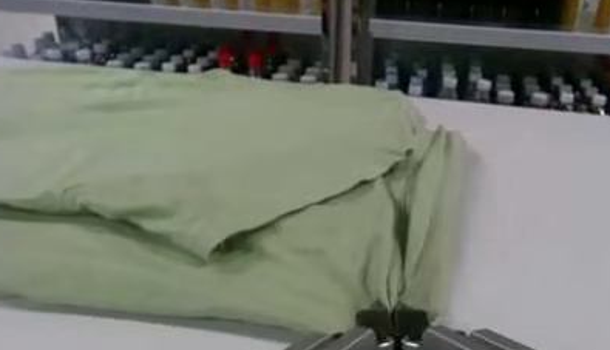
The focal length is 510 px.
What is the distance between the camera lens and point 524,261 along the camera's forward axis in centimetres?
27.4

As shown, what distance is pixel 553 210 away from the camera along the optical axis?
12.55 inches

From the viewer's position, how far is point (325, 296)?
252 mm

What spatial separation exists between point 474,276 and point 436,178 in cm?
9.0

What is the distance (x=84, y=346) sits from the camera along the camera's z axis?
9.32 inches

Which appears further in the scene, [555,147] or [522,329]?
[555,147]

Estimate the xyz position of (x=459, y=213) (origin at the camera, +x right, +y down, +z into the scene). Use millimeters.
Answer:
(99, 25, 318)

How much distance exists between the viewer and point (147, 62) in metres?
1.391

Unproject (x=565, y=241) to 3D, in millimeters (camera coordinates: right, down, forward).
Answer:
(158, 40, 289)

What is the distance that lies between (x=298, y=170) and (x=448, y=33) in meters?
0.888

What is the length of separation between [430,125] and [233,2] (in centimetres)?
92.1

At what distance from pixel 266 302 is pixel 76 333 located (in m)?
0.085

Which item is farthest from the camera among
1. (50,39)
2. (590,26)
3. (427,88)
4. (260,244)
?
(50,39)

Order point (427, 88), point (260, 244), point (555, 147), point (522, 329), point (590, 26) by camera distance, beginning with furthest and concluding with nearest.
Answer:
point (427, 88) > point (590, 26) > point (555, 147) > point (260, 244) > point (522, 329)

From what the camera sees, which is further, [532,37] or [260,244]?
[532,37]

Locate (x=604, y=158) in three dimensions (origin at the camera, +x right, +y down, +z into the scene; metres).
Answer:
(0.240, -0.015, 0.383)

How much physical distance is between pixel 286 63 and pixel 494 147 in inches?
41.29

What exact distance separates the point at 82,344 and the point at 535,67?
4.404 ft

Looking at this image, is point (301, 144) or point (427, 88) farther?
point (427, 88)

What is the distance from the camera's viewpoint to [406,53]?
138.7 cm

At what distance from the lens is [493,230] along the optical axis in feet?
0.989

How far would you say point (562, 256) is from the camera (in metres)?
0.275

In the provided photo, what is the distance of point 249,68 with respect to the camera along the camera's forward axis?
4.290 feet
